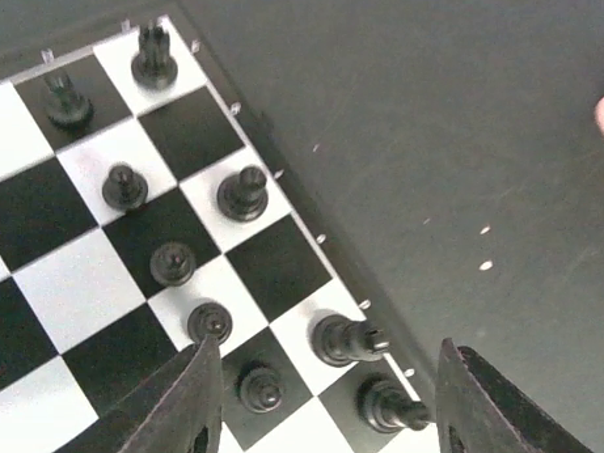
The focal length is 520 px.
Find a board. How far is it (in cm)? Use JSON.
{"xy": [39, 313], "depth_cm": 17.0}
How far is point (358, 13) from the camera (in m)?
0.261
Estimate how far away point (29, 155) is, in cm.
18.2
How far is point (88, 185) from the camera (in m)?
0.185
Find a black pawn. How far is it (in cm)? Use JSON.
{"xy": [152, 64], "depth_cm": 19.3}
